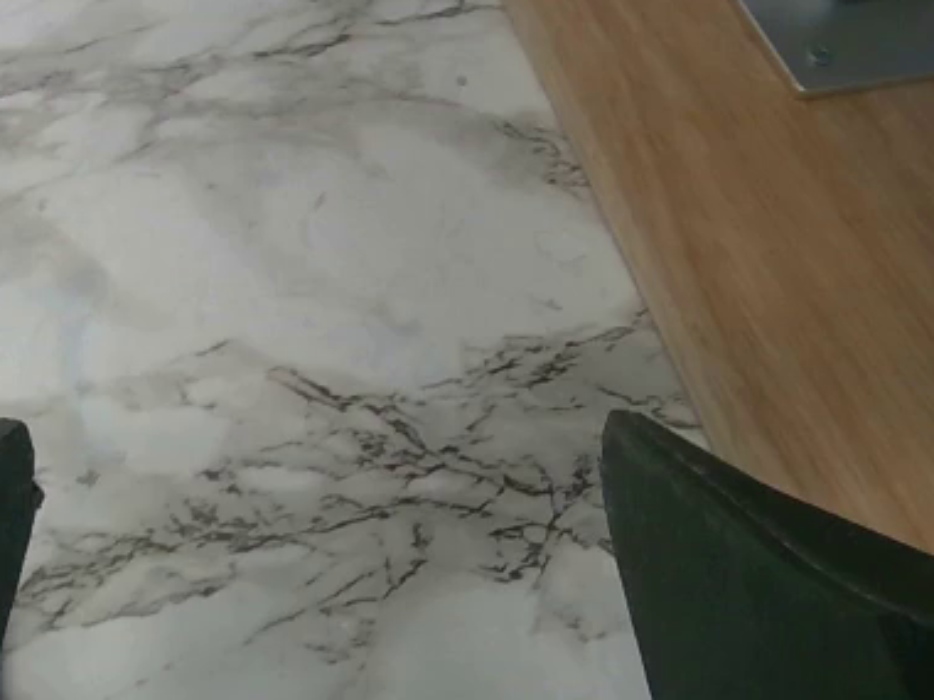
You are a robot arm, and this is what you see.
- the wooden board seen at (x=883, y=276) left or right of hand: right
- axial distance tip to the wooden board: 3.3 in
